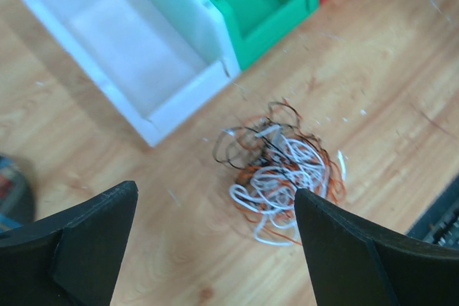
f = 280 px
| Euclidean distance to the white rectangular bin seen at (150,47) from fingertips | 22.0cm. |
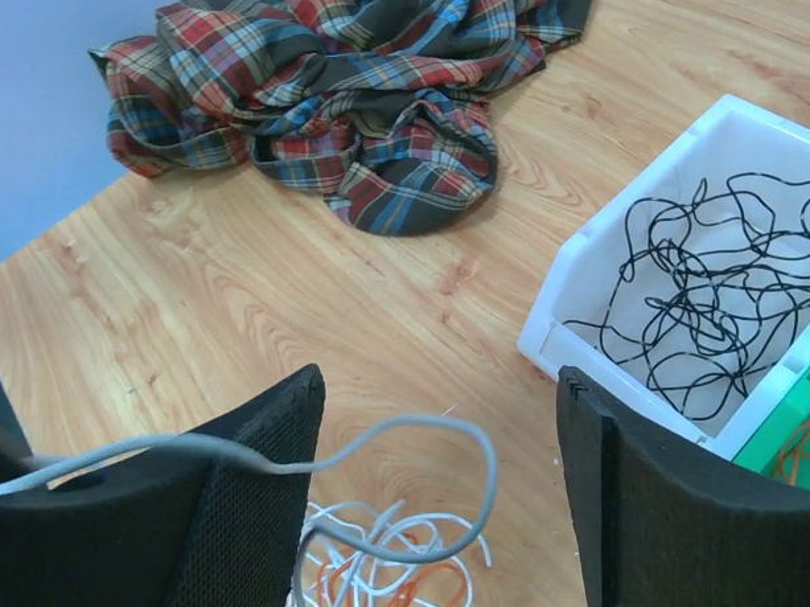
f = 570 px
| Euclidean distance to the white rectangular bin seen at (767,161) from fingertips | 25.6cm. |
